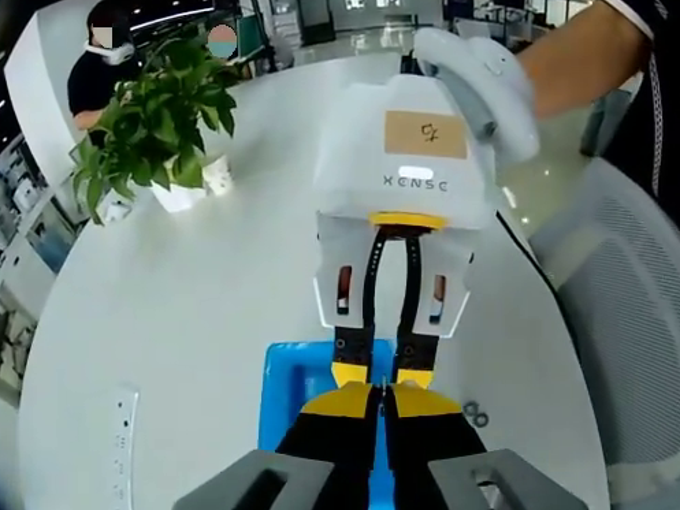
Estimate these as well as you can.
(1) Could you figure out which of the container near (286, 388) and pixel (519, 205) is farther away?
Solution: Pixel (519, 205)
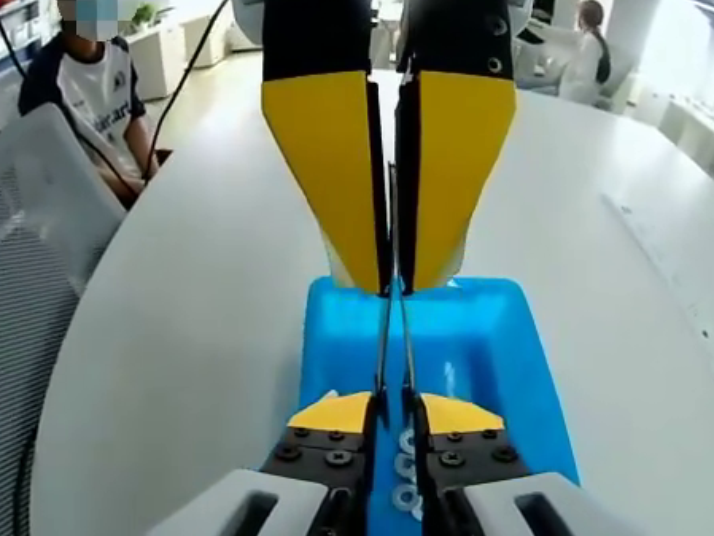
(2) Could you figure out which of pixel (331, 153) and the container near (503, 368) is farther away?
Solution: The container near (503, 368)
